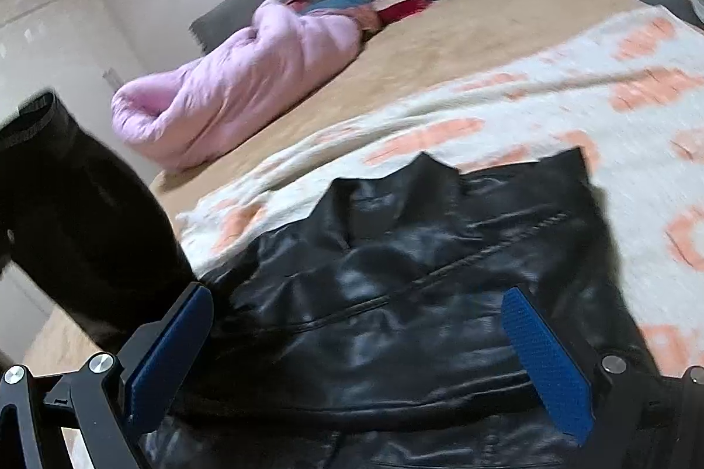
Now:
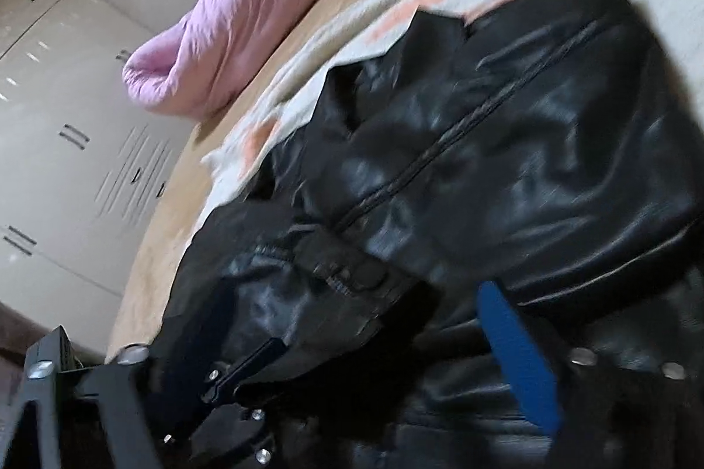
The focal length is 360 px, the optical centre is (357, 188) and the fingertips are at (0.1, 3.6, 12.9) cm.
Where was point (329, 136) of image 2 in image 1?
[326, 243]
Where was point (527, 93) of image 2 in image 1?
[506, 254]
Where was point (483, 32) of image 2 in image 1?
[480, 198]
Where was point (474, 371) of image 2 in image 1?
[439, 439]
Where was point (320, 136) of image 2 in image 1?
[316, 240]
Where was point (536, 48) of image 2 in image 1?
[519, 222]
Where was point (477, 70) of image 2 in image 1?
[472, 230]
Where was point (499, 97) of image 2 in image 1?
[485, 253]
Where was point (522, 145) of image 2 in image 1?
[495, 291]
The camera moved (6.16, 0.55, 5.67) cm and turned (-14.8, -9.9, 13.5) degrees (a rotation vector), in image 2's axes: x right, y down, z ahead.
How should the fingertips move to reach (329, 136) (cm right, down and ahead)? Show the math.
Match in image 1: (326, 243)
Lens distortion: small
Corrected for the turn = (326, 243) rotated by (14.8, 9.9, -13.5) degrees = (391, 148)
Parallax in x = 391 − 329 = 62 px
Pixels from centre = 391 − 357 = 34 px
Depth = (focal length × move right − pixels from centre × move ahead) ÷ parallax = (360 × 6.16 − 34 × 5.67) ÷ 62 = (2217.6 − 192.78) ÷ 62 = 2024.82 ÷ 62 = 32.7 cm
Right of the camera = (x − centre x) × depth ÷ focal length = (329 − 357) × 32.7 ÷ 360 = -2.5 cm
Down from the camera = (y − centre y) × depth ÷ focal length = (136 − 188) × 32.7 ÷ 360 = -4.7 cm
Offset = (right, down, depth) − fingertips = (-2.5, -4.7, 32.7) − (0.1, 3.6, 12.9) = (-2.6, -8.3, 19.8) cm
Between the fingers? no
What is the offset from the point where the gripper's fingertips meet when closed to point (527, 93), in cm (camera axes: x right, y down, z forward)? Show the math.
Match in image 1: (506, 254)
Lens distortion: significant, but it mostly cancels in the depth
Corrected for the turn = (506, 254) rotated by (14.8, 9.9, -13.5) degrees = (586, 115)
Parallax in x = 586 − 527 = 59 px
Pixels from centre = 586 − 357 = 229 px
Depth = (focal length × move right − pixels from centre × move ahead) ÷ parallax = (360 × 6.16 − 229 × 5.67) ÷ 59 = (2217.6 − 1298.43) ÷ 59 = 919.17 ÷ 59 = 15.6 cm
Right of the camera ≈ 8.2 cm
Down from the camera ≈ -4.6 cm
Offset = (right, down, depth) − fingertips = (8.2, -4.6, 15.6) − (0.1, 3.6, 12.9) = (8.1, -8.2, 2.7) cm
Between the fingers? no
